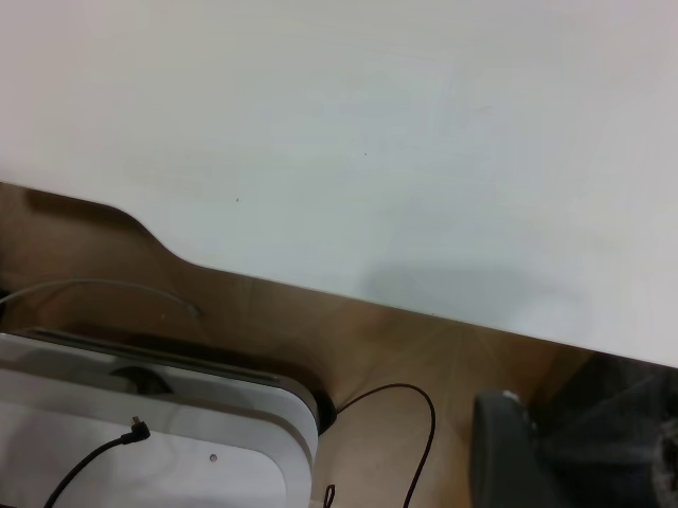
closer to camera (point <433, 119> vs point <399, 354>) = point <433, 119>
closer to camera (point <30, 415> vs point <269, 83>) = point <269, 83>
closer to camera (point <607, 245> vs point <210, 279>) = point <607, 245>
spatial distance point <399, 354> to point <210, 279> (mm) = 331
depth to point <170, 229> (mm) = 404
